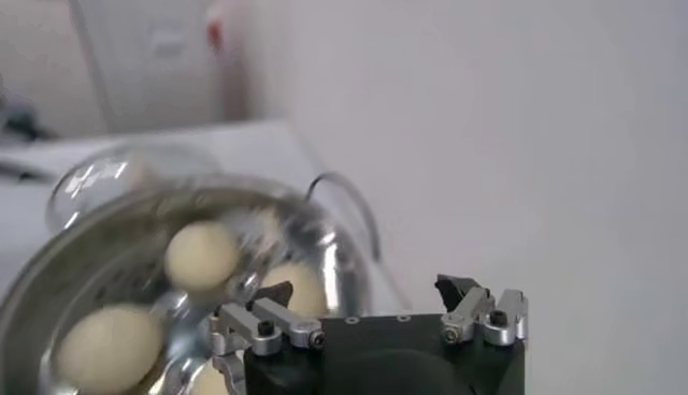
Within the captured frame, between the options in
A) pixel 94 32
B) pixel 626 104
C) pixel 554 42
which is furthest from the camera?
pixel 94 32

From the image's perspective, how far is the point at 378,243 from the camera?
603mm

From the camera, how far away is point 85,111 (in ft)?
3.276

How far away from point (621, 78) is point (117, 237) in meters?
0.482

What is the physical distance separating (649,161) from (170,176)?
2.270ft

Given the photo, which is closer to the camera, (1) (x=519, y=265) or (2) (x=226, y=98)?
(1) (x=519, y=265)

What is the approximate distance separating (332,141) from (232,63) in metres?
0.575

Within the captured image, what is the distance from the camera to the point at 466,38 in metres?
0.362

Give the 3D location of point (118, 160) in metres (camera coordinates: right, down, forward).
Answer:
(-0.439, -0.079, 0.678)

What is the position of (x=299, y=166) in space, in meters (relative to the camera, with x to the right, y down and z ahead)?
(-0.103, -0.074, 0.755)

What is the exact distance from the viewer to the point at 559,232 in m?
0.327

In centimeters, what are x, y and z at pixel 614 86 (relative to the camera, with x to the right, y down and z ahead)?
(19.7, -8.5, 26.1)

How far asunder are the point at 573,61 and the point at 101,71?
43.08 inches

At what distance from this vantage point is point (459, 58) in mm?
376

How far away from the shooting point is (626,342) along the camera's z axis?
300 mm

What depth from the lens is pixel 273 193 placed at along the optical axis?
41.5 cm

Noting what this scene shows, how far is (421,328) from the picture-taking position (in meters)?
0.154

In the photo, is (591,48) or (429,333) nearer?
(429,333)

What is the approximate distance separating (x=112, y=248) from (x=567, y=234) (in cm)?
45.5

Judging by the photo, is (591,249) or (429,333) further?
(591,249)

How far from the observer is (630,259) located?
0.919 feet

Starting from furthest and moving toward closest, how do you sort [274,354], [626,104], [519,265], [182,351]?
[519,265]
[182,351]
[626,104]
[274,354]

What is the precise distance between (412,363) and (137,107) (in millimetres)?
1160
